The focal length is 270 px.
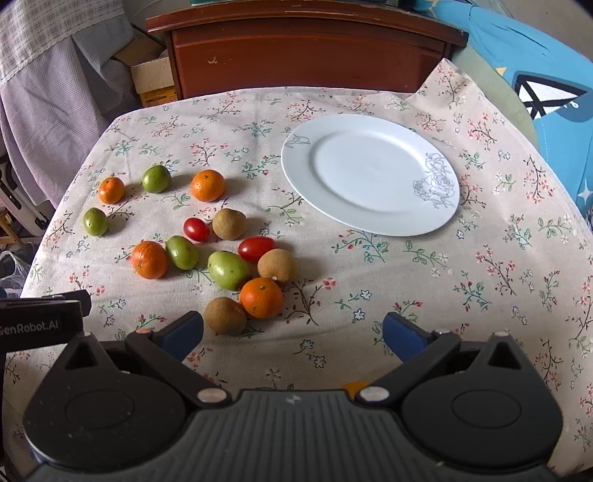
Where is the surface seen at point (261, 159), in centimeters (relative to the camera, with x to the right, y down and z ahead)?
(-3.6, -10.3, 30.4)

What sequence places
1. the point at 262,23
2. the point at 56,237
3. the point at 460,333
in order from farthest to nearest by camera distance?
the point at 262,23 → the point at 56,237 → the point at 460,333

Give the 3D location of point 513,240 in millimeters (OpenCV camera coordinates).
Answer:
(256, -10, 244)

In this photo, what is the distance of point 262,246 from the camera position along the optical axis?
0.22 meters

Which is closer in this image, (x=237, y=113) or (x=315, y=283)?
(x=315, y=283)

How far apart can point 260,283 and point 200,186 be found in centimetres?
12.2

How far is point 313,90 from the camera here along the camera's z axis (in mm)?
391

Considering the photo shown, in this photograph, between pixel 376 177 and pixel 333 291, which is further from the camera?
pixel 376 177

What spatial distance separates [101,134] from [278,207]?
49.0 cm

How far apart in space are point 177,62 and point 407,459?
0.50 meters

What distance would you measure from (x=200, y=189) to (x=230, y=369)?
165 mm

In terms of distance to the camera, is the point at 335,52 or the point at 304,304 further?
the point at 335,52

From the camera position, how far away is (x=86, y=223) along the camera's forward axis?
8.83 inches

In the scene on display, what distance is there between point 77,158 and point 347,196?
1.993ft

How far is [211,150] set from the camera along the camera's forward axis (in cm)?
31.2

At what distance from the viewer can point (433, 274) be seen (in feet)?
0.72

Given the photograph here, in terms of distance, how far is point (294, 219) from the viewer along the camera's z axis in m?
0.25

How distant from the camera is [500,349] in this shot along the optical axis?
0.07 metres

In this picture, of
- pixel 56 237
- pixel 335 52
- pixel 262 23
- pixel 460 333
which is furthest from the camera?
pixel 335 52

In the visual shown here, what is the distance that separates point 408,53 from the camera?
0.33 m

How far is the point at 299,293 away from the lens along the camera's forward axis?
8.25 inches

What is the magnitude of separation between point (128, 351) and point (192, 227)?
0.545ft

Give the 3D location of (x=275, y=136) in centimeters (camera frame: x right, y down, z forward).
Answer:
(-2.1, -14.4, 33.1)
